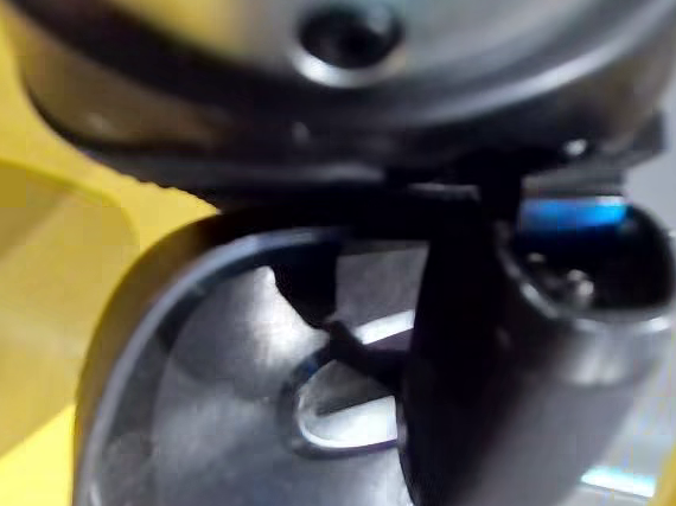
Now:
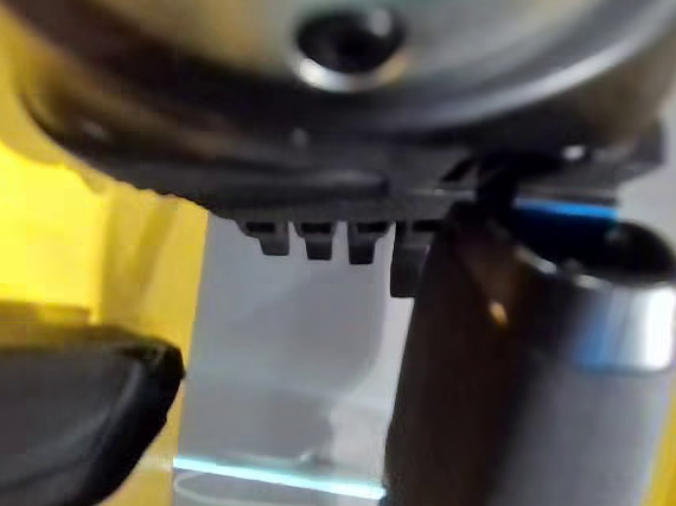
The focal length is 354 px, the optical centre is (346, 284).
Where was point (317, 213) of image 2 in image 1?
on the gripper
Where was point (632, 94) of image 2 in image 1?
on the gripper
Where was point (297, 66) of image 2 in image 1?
moved
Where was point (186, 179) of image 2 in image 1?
on the gripper
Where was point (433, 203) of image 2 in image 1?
on the gripper
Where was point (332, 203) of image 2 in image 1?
on the gripper
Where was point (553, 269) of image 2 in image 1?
on the gripper
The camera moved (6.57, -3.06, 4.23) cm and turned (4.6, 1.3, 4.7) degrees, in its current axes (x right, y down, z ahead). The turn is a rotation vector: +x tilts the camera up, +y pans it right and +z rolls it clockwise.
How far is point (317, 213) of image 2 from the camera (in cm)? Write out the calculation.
Match in image 1: it moves with the camera, so can't triangulate
Depth: about 7.6 cm
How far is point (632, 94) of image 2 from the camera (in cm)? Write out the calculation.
Match in image 1: it moves with the camera, so can't triangulate
Depth: about 4.7 cm
